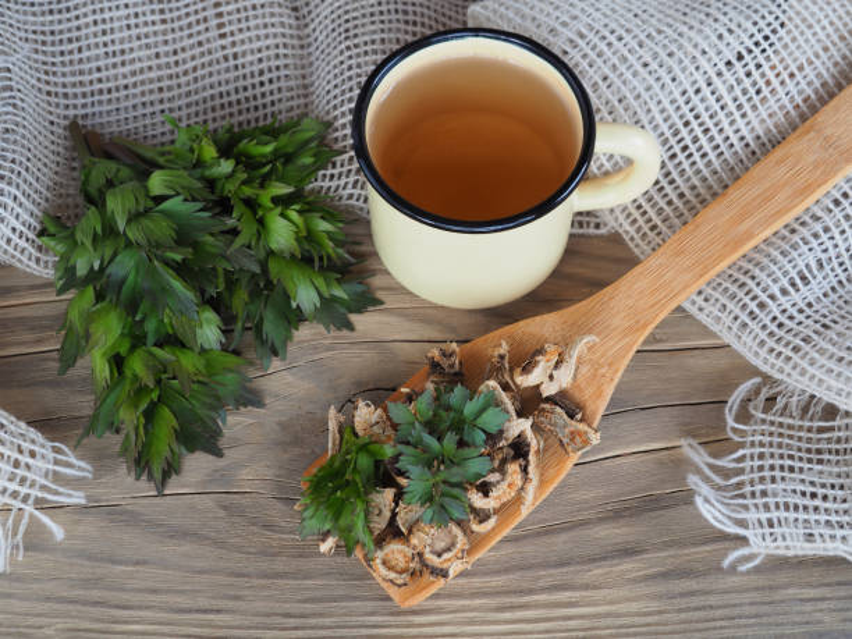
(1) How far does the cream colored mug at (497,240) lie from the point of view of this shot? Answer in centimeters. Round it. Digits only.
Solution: 39
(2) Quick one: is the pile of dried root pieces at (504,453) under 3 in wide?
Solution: yep
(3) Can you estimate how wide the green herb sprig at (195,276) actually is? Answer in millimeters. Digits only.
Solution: 116
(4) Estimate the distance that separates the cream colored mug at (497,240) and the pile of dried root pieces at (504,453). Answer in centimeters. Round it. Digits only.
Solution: 7
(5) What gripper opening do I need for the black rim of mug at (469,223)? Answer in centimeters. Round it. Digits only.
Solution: 8
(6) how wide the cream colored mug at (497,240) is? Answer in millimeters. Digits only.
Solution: 88
